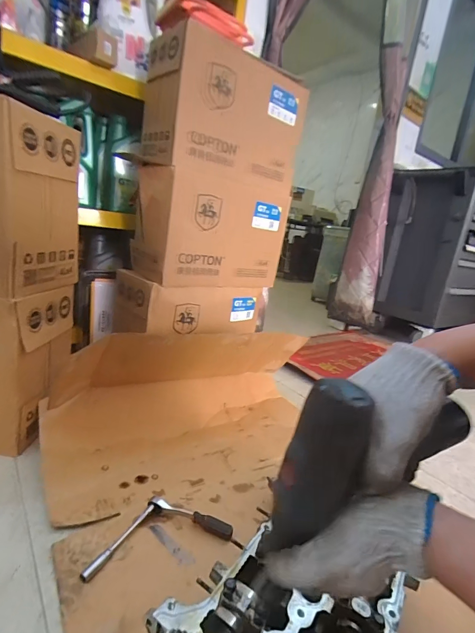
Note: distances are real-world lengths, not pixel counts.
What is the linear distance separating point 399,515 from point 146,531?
17.88 inches

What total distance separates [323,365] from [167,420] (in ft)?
2.695

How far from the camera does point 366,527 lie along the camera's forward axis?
250 millimetres

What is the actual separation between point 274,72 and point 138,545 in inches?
46.42

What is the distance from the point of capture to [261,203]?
1.111m

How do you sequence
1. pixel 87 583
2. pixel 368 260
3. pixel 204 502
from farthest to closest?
pixel 368 260
pixel 204 502
pixel 87 583

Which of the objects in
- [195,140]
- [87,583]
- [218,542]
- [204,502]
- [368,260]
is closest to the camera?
[87,583]

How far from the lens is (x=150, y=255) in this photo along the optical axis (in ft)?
3.298

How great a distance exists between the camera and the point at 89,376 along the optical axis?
30.42 inches

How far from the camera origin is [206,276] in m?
1.074

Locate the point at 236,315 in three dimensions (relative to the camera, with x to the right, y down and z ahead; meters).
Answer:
(-0.005, -0.005, 1.183)

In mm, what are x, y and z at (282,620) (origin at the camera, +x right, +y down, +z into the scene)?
(45, 306, 345)

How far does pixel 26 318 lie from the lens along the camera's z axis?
0.658 m

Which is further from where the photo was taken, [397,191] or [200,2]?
[397,191]

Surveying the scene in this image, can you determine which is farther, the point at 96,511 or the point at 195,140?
the point at 195,140

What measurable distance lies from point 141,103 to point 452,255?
178.4 centimetres

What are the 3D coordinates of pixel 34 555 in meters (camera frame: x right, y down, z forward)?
(-0.298, 0.350, 0.502)

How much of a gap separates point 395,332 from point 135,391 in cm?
184.0

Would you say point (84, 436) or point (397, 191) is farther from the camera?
point (397, 191)

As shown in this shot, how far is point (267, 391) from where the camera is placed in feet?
3.507

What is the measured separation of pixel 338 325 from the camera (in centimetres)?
220.4

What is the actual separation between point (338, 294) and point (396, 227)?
0.507 meters

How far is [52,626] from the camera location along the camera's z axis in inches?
16.50
